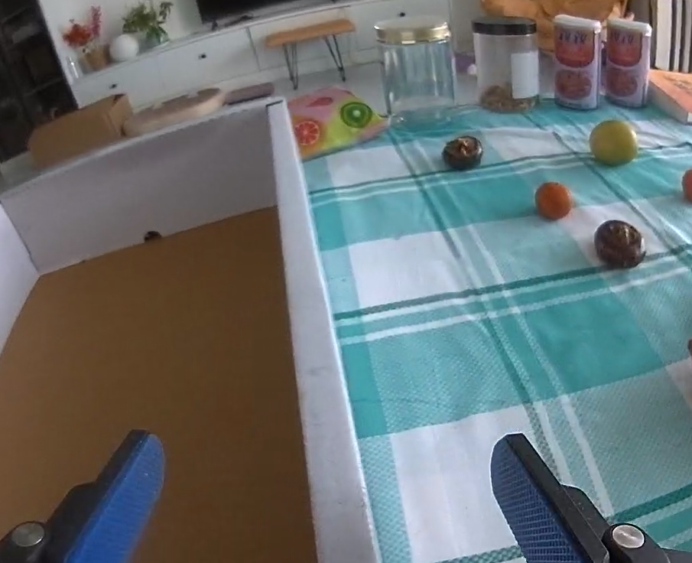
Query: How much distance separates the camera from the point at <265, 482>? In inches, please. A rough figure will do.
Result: 9 inches
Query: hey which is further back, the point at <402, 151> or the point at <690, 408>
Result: the point at <402, 151>
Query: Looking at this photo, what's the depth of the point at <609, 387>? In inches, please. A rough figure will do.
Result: 9 inches
